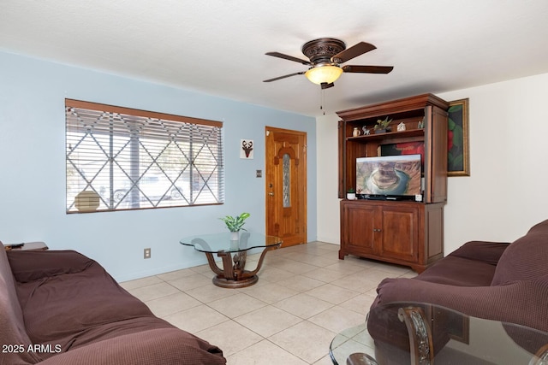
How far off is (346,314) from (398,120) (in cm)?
298

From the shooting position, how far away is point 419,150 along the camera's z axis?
4.20 m

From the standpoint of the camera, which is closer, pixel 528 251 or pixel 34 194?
pixel 528 251

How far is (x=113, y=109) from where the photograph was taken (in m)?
3.34

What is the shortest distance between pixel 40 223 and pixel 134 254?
3.18 ft

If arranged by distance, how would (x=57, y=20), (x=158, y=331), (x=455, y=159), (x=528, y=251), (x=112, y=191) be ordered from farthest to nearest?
(x=455, y=159), (x=112, y=191), (x=57, y=20), (x=528, y=251), (x=158, y=331)

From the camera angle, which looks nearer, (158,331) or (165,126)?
(158,331)

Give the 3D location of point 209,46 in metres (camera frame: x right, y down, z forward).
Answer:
(-0.56, -1.18, 2.62)

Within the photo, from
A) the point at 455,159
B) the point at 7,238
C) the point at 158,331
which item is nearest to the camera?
the point at 158,331

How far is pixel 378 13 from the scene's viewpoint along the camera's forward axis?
6.93 feet

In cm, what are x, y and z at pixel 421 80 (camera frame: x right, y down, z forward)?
(175, -121, 359)

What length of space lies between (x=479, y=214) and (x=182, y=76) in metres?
3.96

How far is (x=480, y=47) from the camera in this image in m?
2.67

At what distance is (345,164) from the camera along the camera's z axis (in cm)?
449

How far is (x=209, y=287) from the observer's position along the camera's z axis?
326 cm

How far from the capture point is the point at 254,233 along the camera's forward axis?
3938 mm

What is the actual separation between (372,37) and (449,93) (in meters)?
2.19

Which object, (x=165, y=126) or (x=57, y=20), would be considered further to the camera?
(x=165, y=126)

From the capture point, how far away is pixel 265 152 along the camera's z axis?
15.8 ft

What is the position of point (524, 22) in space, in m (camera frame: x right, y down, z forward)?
(1.86, -1.19, 2.25)

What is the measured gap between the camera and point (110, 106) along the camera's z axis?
332cm

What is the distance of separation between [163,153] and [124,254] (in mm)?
1255

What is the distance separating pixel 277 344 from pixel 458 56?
2.98 m
